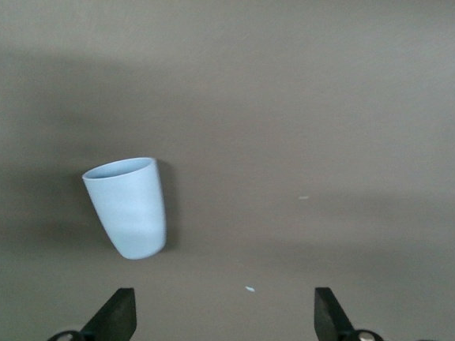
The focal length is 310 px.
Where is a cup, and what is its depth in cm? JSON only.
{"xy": [130, 207], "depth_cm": 34.2}
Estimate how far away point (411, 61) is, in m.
0.354
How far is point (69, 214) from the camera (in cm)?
39.2
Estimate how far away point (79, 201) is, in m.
0.388
